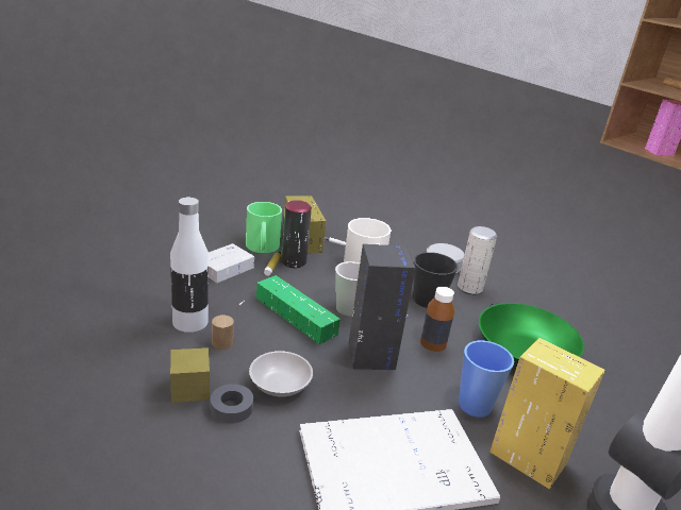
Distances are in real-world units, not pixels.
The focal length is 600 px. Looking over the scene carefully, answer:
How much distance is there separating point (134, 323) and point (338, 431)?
41.7 centimetres

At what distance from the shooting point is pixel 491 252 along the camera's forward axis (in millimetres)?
1191

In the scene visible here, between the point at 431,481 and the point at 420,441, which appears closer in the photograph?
the point at 431,481

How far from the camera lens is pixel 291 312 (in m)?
1.071

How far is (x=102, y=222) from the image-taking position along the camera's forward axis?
1.336m

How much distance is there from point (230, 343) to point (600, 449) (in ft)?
1.946

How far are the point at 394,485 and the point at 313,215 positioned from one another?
2.172ft

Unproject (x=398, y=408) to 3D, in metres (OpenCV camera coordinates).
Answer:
(0.088, 0.234, 0.920)

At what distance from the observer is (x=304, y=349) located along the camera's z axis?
3.354ft

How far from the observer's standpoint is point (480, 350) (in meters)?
0.933

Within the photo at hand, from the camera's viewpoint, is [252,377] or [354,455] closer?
[354,455]

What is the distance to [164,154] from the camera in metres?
1.731

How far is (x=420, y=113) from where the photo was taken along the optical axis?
2.424 metres

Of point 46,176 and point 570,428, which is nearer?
point 570,428

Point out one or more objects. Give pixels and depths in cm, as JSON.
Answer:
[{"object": "bowl", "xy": [281, 373], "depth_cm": 95.5}, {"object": "box", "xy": [298, 309], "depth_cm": 105.8}, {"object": "cup", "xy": [482, 380], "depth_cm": 88.0}]

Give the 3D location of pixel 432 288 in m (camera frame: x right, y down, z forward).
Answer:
(0.174, 0.063, 1.143)

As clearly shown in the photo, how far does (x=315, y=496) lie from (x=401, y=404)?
221 millimetres

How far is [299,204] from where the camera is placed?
3.968 ft
